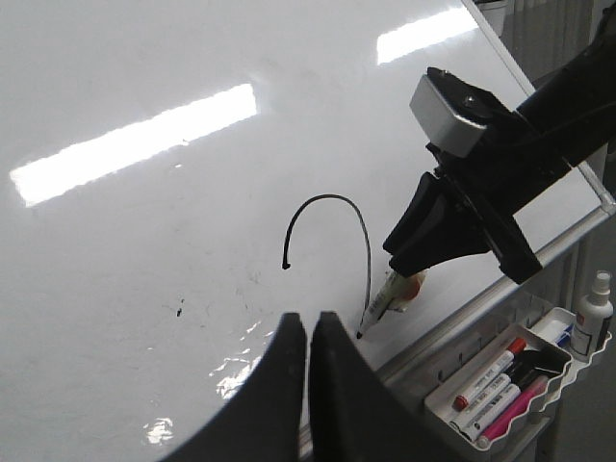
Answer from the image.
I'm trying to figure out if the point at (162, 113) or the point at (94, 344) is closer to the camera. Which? It's the point at (94, 344).
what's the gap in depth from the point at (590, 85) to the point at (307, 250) About 5.6 in further away.
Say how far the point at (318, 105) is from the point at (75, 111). They're about 9.2 in apart.
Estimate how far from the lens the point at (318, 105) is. The point at (318, 105) sits about 20.0 in away.
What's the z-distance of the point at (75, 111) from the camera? Around 15.9 in.
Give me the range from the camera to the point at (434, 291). Close to 18.8 in.
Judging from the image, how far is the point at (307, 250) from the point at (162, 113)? Around 7.2 in, point to point.
